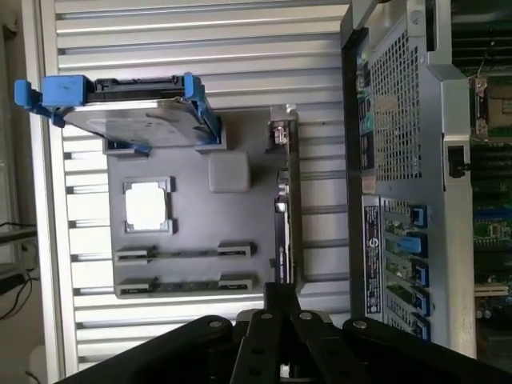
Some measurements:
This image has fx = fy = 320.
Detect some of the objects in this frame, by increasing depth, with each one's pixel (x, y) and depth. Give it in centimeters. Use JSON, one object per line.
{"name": "hard drive", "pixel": [171, 111], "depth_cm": 22.0}
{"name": "green circuit board", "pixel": [406, 295], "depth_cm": 27.9}
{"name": "green circuit board", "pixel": [404, 273], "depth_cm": 28.5}
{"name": "green circuit board", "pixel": [390, 246], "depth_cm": 32.1}
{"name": "green circuit board", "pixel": [393, 230], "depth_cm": 32.2}
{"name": "green circuit board", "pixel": [491, 162], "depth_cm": 33.9}
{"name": "green circuit board", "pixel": [489, 194], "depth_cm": 34.1}
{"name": "green circuit board", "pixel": [496, 232], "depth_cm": 34.3}
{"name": "gray plastic tray", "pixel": [202, 218], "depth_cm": 35.3}

